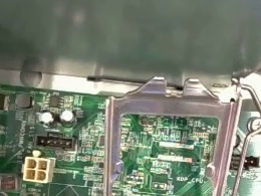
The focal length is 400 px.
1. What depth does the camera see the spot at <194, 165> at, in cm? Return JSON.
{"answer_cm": 16.8}
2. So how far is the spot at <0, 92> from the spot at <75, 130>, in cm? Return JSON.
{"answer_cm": 3.6}
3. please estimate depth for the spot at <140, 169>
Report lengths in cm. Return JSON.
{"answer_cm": 16.7}
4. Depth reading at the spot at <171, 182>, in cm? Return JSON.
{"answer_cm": 16.7}
